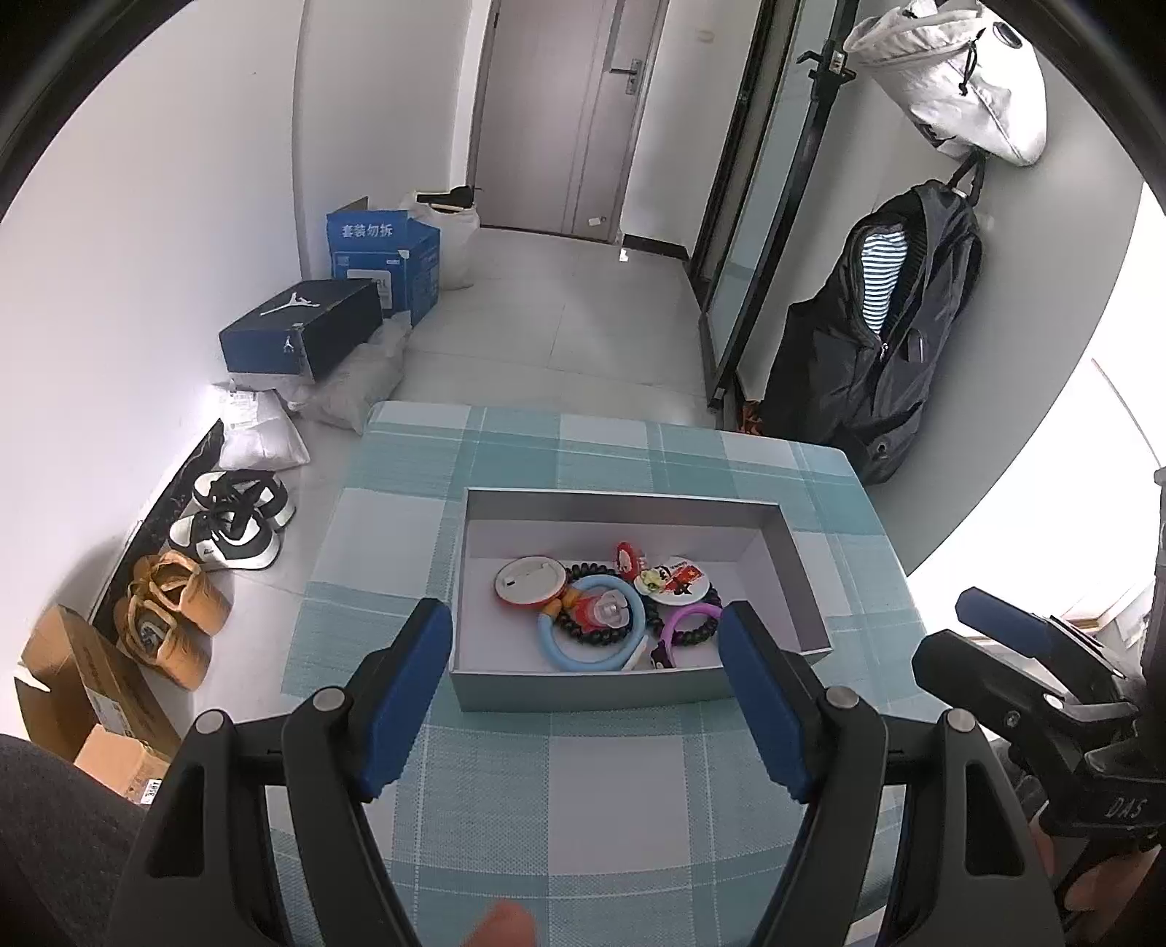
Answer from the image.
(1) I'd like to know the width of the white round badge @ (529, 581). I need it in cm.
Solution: It's about 4cm across.
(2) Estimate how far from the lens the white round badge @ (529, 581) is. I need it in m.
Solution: It's roughly 0.25m from the lens.
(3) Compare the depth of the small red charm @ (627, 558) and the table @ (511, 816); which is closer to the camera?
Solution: That's the table.
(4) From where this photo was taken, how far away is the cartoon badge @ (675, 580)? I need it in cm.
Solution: 26cm.
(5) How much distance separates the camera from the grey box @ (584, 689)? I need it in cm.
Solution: It's roughly 18cm from the lens.
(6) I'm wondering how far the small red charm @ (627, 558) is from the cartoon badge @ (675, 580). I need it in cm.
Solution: About 3cm, straight-line.
